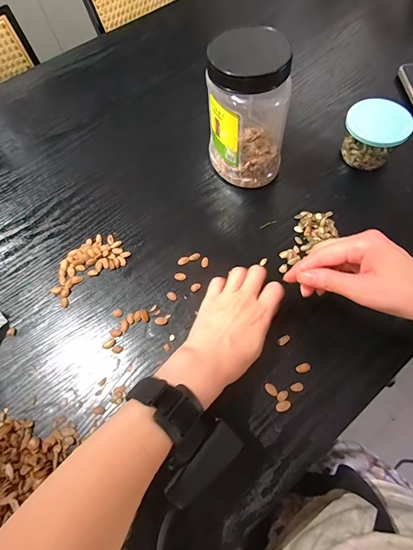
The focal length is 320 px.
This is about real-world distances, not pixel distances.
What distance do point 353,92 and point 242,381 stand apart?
1.647 ft

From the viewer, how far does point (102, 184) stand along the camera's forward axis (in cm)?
47.5

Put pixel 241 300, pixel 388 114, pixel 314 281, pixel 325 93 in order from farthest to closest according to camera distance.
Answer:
pixel 325 93 > pixel 388 114 > pixel 241 300 > pixel 314 281

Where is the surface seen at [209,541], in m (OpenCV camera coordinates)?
(0.003, 0.235, 0.287)

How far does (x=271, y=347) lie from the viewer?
1.154 feet

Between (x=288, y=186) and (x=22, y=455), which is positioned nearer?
(x=22, y=455)

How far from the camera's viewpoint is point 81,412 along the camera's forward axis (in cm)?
34.4

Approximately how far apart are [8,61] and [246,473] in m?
0.877

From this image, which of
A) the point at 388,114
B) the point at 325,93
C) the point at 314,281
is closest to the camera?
the point at 314,281

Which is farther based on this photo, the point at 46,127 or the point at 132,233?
the point at 46,127

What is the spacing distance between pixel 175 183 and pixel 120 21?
1.684 ft

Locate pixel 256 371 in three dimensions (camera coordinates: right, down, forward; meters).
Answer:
(0.054, 0.103, 0.343)

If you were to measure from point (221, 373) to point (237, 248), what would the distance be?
0.174 m

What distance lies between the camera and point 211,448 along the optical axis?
10.43 inches

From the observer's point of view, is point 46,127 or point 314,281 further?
point 46,127

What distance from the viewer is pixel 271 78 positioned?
0.346m

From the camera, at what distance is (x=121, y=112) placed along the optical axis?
1.729 feet

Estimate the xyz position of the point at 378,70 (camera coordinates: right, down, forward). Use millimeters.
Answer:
(306, -365, 560)

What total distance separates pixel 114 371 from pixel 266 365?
168 mm

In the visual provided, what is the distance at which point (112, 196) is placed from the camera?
466 millimetres

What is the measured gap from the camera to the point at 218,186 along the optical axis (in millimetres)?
458

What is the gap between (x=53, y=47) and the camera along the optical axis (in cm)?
158.0
